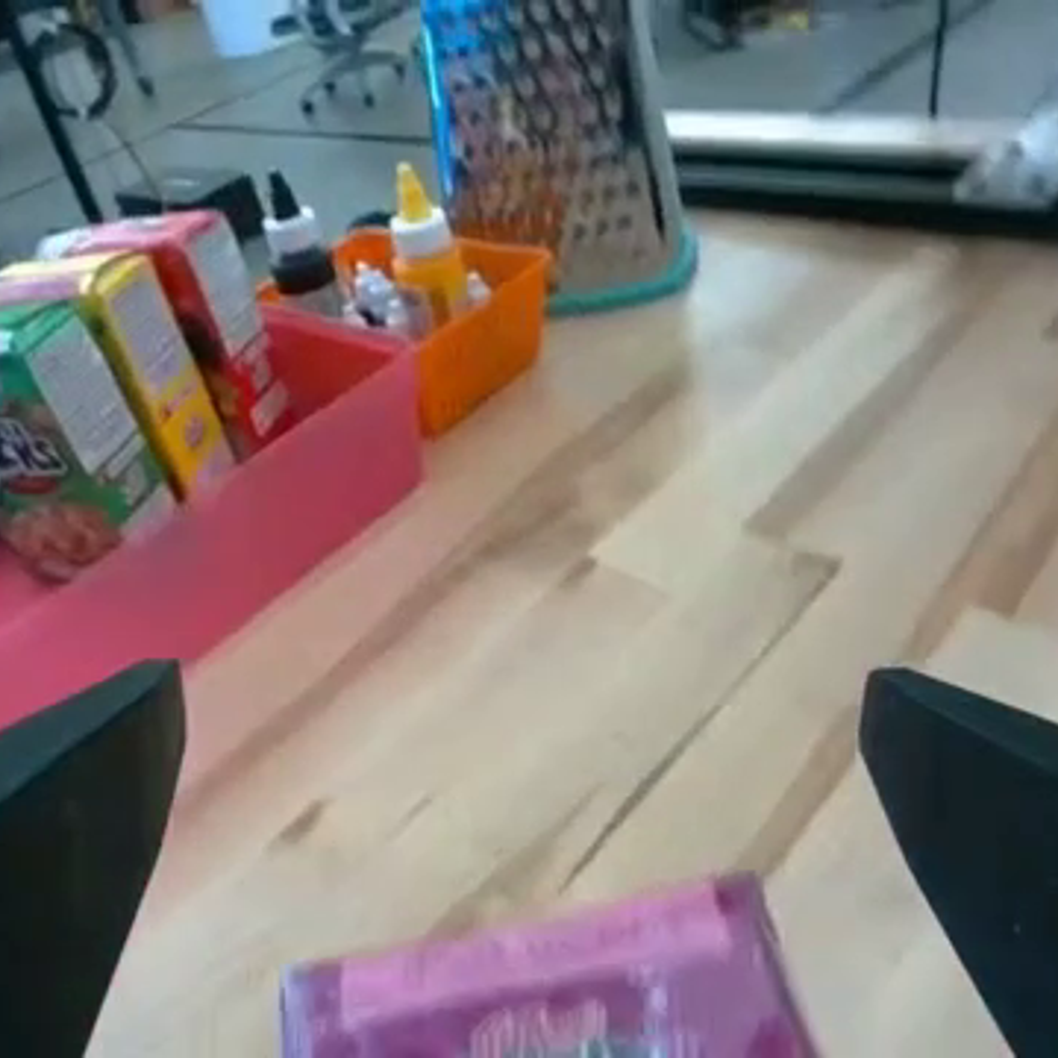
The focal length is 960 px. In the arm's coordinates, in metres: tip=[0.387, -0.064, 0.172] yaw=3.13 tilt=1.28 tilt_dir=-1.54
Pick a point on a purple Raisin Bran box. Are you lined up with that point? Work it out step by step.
Purple Raisin Bran box: at (645, 980)
Going straight down, the gripper lands at: (550, 919)
Offset right in the image ≈ 0.012 m
Offset up in the image ≈ -0.011 m
Image right, in the arm's axes = (cos(yaw), sin(yaw)) = (cos(3.13), sin(3.13)) = (-1.000, 0.012)
Image up, in the arm's axes = (-sin(yaw), cos(yaw)) = (-0.012, -1.000)
Move = offset right * image right + offset up * image up = 0.012 * (-1.000, 0.012) + (-0.011) * (-0.012, -1.000) = (-0.012, 0.011) m
New position = tip + move = (0.387, -0.064) + (-0.012, 0.011) = (0.375, -0.053) m
Length of the move = sqrt((-0.012)^2 + 0.011^2) = 0.016 m
Lined up (within 0.02 m)? 0.016 < 0.02, so yes
